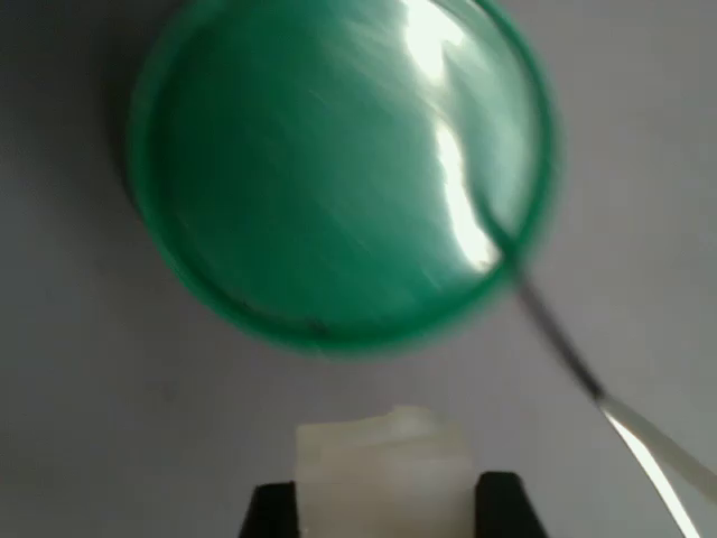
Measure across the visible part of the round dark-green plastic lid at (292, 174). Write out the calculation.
Physical span ≈ 9.5 cm
Endpoints: (129, 174), (552, 174)
Span in pixels = 552 - 129 = 423 px
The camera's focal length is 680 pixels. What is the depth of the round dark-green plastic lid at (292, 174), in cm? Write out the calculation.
Depth = focal length * physical span / span in pixels = 680 * 9.5 / 423 = 15.3 cm
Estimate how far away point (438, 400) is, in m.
0.20
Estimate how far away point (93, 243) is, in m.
0.16
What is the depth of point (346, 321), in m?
0.17
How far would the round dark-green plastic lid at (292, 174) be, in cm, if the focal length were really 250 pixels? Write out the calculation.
Depth = focal length * physical span / span in pixels = 250 * 9.5 / 423 = 5.6 cm
